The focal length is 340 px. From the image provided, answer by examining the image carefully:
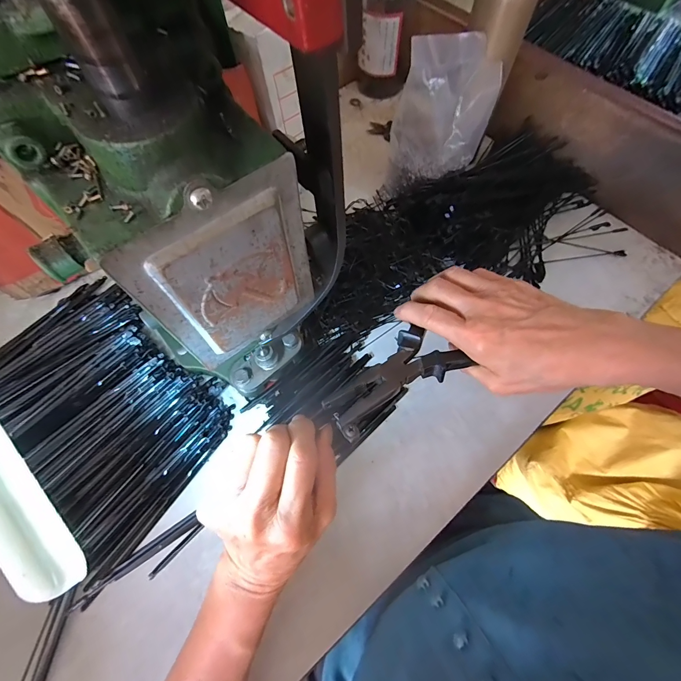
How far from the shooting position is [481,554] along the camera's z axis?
0.255 m

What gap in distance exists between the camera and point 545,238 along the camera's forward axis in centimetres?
44.2

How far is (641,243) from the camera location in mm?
448

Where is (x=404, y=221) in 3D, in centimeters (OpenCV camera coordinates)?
(8.2, -15.2, 43.5)

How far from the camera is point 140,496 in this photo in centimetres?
32.6

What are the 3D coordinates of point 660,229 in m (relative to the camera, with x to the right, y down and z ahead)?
(0.409, -0.142, 0.434)

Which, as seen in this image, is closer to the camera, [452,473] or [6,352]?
[452,473]

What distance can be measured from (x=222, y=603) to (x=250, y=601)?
0.059 feet

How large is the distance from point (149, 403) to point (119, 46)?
31.9 cm

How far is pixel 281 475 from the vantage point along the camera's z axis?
19.7 cm

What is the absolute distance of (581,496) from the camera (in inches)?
29.06

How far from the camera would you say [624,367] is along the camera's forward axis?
206 mm

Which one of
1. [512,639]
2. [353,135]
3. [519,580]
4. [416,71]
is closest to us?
[512,639]

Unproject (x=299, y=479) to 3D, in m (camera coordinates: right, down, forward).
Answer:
(-0.023, 0.079, 0.193)

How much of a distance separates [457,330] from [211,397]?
25.8 centimetres

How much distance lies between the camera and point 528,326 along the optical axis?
0.727 feet

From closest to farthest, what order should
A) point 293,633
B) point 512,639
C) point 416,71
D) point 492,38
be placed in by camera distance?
point 512,639 < point 293,633 < point 416,71 < point 492,38

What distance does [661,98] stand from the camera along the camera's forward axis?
0.547 meters

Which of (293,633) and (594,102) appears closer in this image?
(293,633)

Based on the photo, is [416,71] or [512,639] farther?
[416,71]

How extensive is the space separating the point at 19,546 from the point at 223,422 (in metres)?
0.231

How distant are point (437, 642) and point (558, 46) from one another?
83.1 cm

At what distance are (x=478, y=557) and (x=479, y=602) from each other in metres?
0.036
